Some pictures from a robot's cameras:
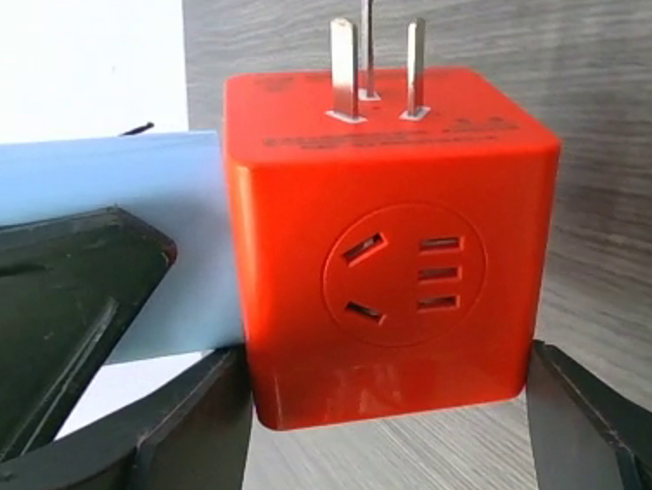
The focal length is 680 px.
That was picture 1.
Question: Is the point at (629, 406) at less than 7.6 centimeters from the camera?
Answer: Nope

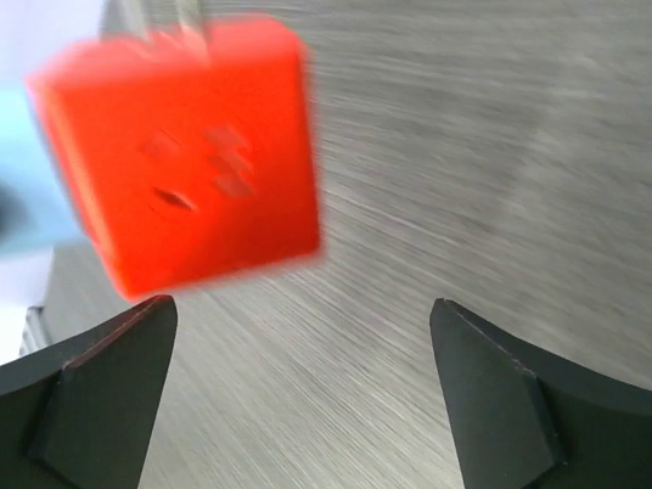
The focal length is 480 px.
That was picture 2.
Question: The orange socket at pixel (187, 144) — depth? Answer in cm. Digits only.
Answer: 11

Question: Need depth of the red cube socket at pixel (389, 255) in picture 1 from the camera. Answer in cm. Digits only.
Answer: 12

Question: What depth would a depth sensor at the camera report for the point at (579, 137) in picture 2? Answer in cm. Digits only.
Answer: 17

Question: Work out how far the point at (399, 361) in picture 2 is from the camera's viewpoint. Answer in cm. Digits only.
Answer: 22

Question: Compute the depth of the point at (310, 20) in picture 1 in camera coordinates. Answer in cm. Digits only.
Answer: 32

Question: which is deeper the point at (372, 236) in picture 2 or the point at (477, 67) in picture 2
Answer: point at (372, 236) in picture 2

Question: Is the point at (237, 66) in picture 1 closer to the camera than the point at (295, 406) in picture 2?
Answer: Nope

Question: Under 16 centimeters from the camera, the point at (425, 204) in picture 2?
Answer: Nope

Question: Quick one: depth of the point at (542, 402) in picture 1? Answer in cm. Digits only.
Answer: 13

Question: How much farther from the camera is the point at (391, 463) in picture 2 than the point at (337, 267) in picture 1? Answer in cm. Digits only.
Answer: 10

